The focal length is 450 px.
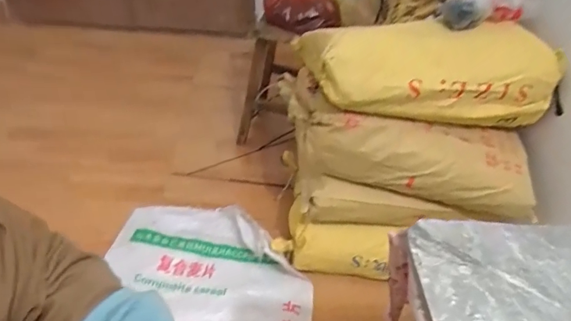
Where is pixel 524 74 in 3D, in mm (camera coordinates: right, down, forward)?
(605, -217, 1132)

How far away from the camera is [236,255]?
139.9 cm

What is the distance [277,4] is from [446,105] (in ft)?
2.617

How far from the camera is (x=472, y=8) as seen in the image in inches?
45.82

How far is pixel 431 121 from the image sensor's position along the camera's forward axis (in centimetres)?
115.2

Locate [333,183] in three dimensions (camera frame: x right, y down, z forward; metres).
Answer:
(0.129, 0.062, 1.203)

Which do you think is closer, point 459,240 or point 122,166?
point 459,240

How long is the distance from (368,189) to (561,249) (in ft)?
2.433

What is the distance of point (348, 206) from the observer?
1.220 meters

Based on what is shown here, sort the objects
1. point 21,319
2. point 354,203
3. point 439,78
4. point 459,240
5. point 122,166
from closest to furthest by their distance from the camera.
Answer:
point 21,319 → point 459,240 → point 439,78 → point 354,203 → point 122,166

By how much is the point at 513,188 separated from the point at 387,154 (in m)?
0.349

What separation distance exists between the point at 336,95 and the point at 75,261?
0.823 meters

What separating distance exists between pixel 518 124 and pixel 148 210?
115.8 centimetres

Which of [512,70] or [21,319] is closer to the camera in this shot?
[21,319]

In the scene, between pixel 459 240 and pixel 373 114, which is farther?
pixel 373 114

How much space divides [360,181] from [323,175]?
101 millimetres

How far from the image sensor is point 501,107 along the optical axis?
3.800 feet

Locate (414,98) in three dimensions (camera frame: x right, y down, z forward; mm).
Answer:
(316, -151, 1095)

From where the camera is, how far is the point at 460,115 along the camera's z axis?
1154mm

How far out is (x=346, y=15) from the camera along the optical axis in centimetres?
218.3

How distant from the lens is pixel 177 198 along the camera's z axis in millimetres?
1630

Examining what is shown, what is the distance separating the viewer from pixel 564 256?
45.3 cm

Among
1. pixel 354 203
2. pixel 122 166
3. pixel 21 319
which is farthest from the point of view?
pixel 122 166
